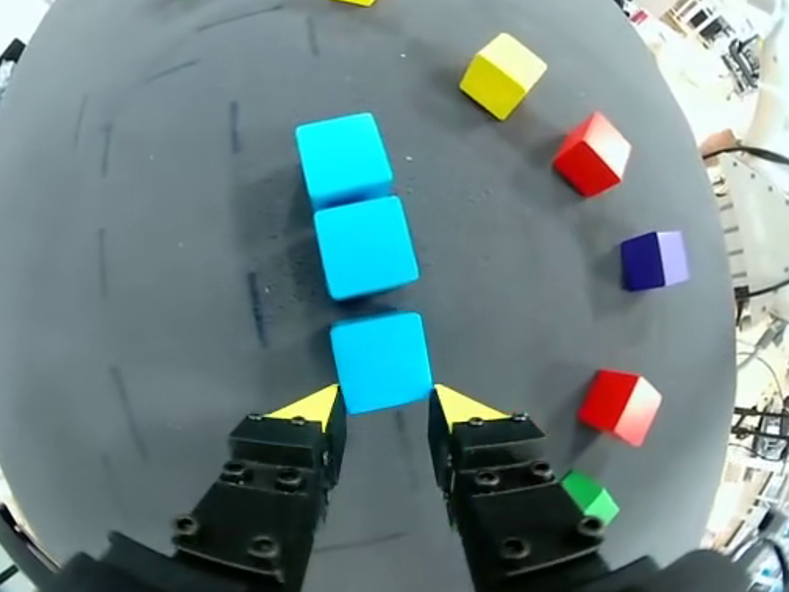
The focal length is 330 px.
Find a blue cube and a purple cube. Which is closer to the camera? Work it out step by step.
Blue cube: pixel (380, 352), depth ≈ 10.1 cm
Purple cube: pixel (655, 258), depth ≈ 13.0 cm
Depths: 10.1 < 13.0
Closer: blue cube
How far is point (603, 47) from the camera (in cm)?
19.1
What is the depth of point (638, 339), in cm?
15.0
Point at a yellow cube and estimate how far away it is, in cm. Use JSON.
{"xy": [505, 69], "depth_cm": 12.8}
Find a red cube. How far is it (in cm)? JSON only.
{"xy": [592, 156], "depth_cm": 13.3}
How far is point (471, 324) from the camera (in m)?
0.139
